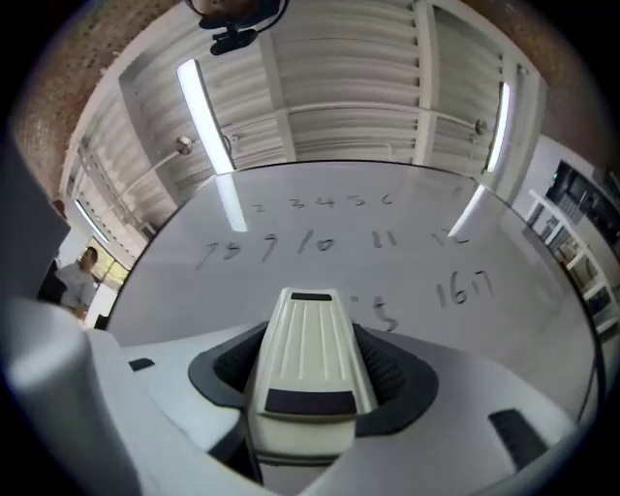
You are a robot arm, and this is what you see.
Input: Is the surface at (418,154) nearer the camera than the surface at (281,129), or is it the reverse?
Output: the surface at (281,129)
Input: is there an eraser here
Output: Yes.
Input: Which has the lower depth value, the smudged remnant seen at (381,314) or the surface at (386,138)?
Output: That would be the smudged remnant seen at (381,314).
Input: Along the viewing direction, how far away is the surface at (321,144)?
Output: Approximately 1382 mm.
